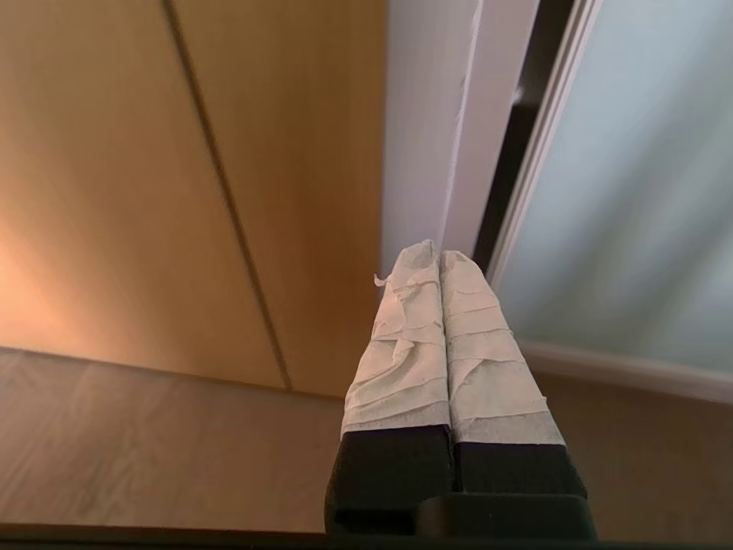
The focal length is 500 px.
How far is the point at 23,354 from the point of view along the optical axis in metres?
1.031

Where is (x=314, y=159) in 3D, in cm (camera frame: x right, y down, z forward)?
(-4.9, -11.0, 47.7)

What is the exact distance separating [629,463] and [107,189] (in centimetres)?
96.4

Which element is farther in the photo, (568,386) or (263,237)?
(568,386)

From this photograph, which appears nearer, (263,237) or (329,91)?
(329,91)

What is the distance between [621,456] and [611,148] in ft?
2.039

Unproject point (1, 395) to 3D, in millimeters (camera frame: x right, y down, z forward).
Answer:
(-705, 233, 985)

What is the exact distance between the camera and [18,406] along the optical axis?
38.24 inches

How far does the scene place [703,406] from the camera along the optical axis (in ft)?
3.184

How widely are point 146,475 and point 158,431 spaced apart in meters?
0.079

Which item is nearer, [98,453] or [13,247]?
[13,247]

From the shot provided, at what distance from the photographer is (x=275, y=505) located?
870 mm

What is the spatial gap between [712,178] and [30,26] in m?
0.722

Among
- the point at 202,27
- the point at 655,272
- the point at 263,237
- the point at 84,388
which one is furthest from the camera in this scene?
the point at 84,388

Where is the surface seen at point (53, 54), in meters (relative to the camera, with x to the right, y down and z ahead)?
(-0.264, -0.186, 0.431)

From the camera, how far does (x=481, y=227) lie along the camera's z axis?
28.58 inches

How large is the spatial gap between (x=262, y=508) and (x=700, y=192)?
832mm

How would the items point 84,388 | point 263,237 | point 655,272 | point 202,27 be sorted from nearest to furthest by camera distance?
1. point 202,27
2. point 263,237
3. point 655,272
4. point 84,388

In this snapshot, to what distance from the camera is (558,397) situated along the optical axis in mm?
979

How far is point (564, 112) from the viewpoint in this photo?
56.7 cm

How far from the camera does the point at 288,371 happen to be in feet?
2.901

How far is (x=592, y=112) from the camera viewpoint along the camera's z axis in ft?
1.831

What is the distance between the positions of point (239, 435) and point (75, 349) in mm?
350
